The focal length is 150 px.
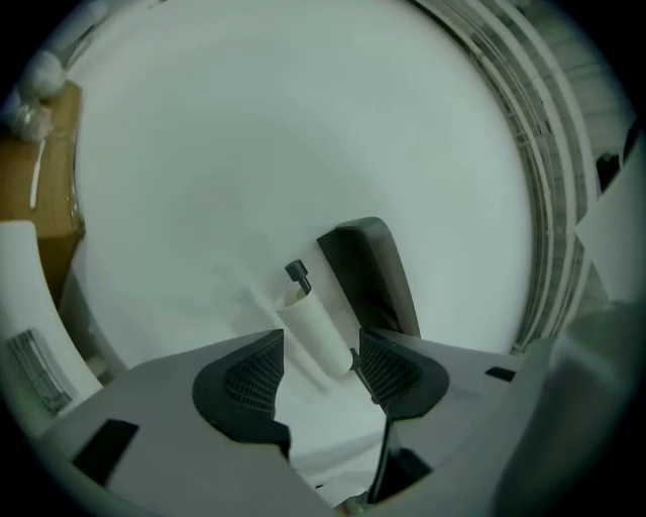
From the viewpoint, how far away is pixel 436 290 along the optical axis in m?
0.272

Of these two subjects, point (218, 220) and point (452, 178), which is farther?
point (452, 178)

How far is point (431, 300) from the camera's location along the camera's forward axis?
273 millimetres

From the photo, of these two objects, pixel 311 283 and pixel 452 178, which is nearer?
pixel 311 283

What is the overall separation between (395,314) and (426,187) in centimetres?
23.8

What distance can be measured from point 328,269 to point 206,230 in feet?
0.564

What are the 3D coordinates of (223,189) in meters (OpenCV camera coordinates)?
(-0.126, -0.087, 0.167)

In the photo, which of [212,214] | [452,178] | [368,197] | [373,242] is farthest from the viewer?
[452,178]

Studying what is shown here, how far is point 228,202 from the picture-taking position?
0.171 meters

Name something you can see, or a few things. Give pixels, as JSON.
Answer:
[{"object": "old roll", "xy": [318, 329]}, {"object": "holder", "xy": [369, 279]}]

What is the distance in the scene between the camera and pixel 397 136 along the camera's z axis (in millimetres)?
207

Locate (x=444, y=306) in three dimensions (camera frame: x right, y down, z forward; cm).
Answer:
(28.5, 11.5, 28.9)

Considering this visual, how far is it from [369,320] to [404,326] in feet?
0.265

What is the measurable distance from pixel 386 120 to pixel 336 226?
215 millimetres

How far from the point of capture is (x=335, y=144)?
0.189m

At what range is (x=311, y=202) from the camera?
19.4 centimetres

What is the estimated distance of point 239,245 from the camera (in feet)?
0.596

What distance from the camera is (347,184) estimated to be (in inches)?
7.91
